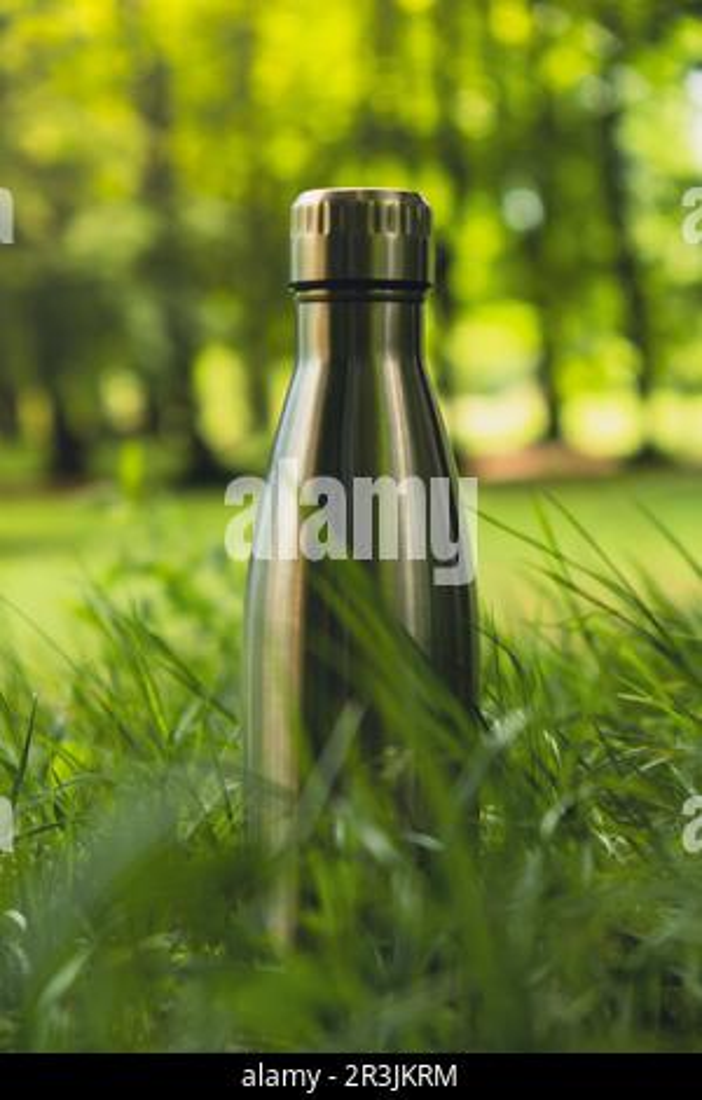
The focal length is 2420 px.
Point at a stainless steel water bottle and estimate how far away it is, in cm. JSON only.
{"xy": [338, 459], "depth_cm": 75.4}
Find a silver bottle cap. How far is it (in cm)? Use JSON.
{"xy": [359, 237], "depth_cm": 73.6}
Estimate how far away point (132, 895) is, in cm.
70.2
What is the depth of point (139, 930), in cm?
73.8
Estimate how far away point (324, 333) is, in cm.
75.6
